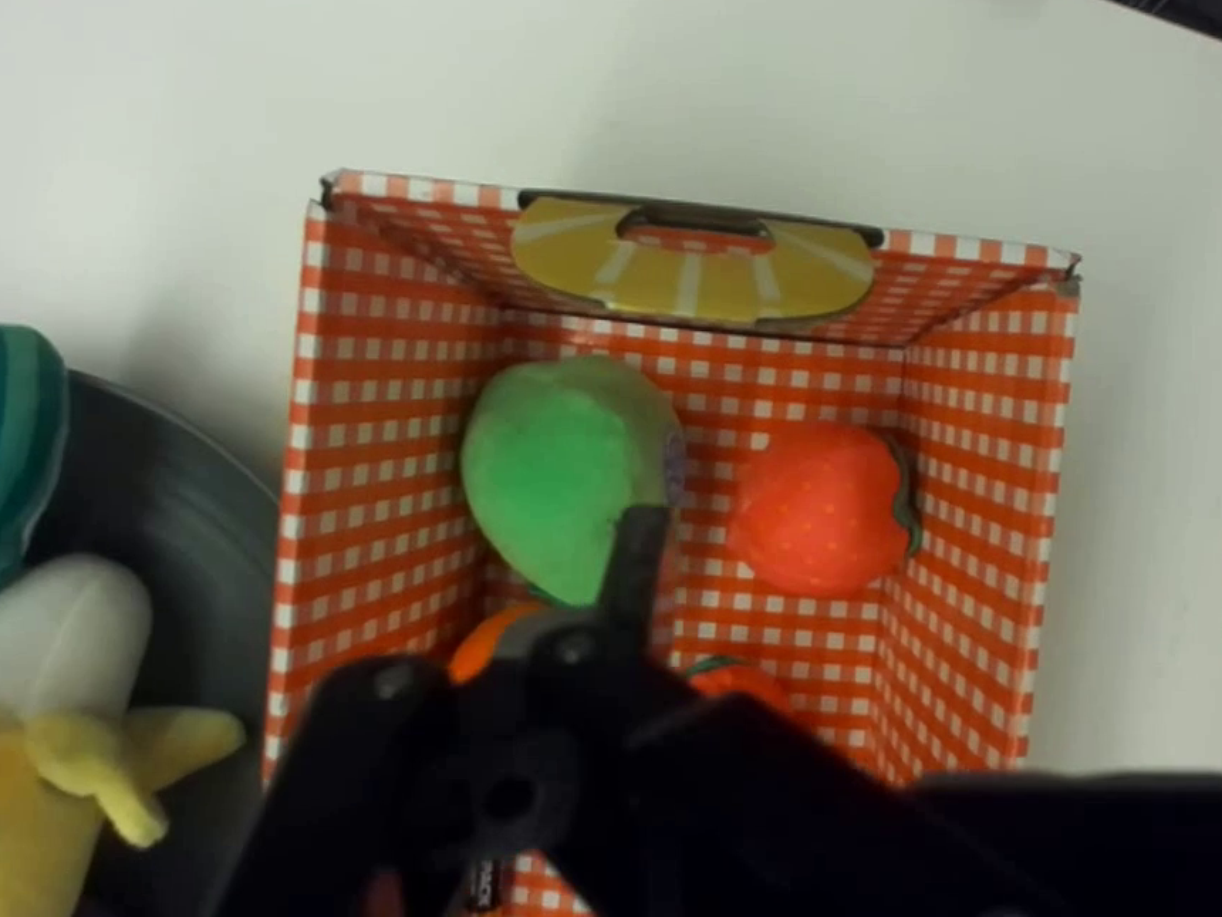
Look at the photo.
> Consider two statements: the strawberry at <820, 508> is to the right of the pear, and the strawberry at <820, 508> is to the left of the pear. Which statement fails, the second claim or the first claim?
the second claim
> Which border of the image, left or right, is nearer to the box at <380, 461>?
left
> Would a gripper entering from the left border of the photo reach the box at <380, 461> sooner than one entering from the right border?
yes
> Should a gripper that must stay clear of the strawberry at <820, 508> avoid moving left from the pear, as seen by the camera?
no
